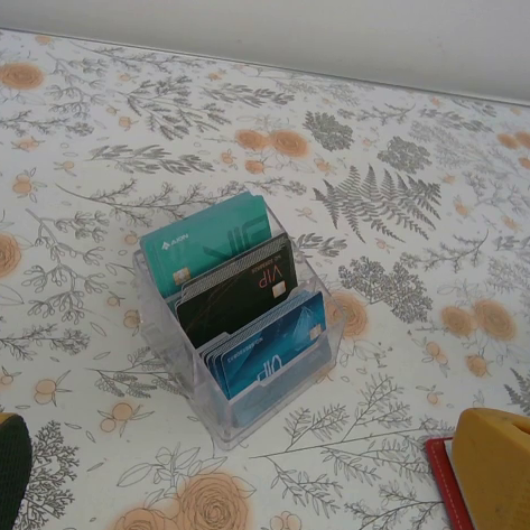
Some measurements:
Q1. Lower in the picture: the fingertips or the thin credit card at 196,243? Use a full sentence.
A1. In the picture, the fingertips appear lower than the thin credit card at 196,243.

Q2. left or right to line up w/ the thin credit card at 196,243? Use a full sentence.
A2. To center on the thin credit card at 196,243, the arm must translate left.

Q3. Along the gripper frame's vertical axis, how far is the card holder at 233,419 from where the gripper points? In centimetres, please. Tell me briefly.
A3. Move the gripper 11cm down.

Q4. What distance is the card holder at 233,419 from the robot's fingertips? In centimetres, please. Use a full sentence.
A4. The gap from the gripper tips to the card holder at 233,419 is around 17cm.

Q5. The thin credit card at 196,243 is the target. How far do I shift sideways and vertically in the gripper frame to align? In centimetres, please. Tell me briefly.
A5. Move the gripper 2cm to the left and 3cm down.

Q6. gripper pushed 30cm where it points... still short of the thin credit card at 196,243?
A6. no

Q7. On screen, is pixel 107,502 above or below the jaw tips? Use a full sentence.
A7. In the image, pixel 107,502 is below the jaw tips.

